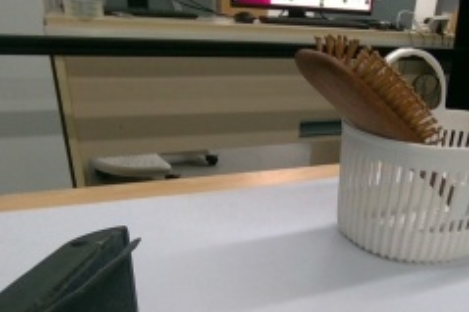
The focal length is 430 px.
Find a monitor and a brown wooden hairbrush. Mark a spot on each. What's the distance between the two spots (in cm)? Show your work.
Monitor: at (350, 2), depth: about 179.9 cm
Brown wooden hairbrush: at (375, 101), depth: about 28.0 cm
Gap across the image: about 85.2 cm
Depth gap = 179.9 - 28.0 = 151.9 cm
Straight-line distance = sqrt(gap across the image^2 + depth gap^2) = sqrt(85.2^2 + 151.9^2) = 174.2 cm
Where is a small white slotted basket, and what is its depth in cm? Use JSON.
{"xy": [424, 193], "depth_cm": 31.5}
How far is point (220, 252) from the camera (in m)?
0.348
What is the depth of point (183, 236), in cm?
36.8
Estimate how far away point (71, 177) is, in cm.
136.2
